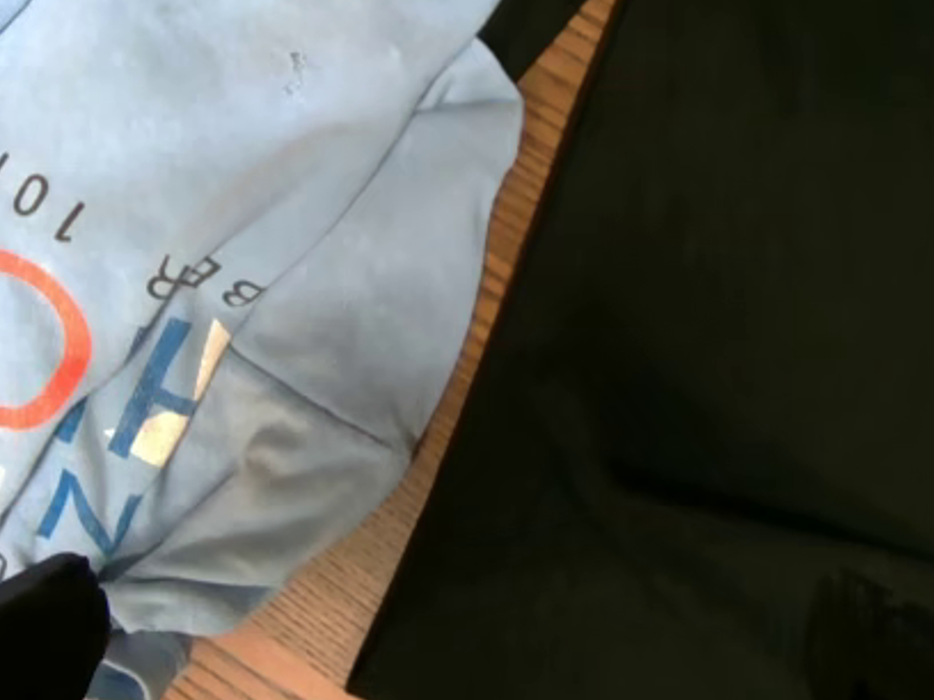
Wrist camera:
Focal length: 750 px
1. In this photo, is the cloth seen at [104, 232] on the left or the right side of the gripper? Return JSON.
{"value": "left"}
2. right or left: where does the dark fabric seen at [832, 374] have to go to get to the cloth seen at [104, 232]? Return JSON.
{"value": "left"}
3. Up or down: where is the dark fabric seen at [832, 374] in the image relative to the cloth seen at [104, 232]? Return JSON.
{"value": "down"}
